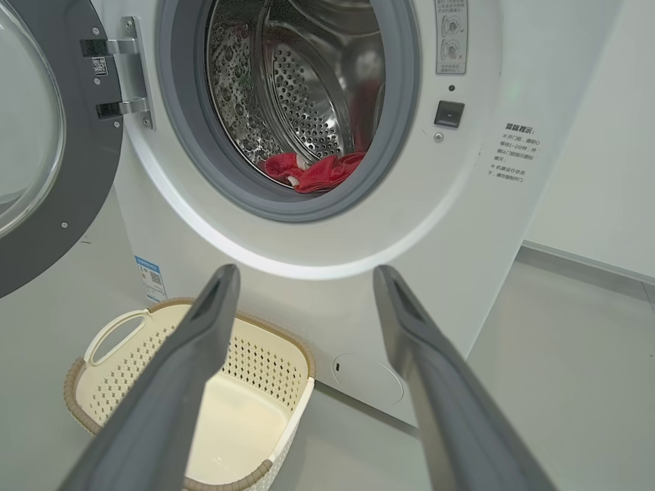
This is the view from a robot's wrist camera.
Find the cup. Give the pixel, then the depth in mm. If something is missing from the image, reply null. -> null
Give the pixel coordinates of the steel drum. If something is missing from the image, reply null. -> [301, 98]
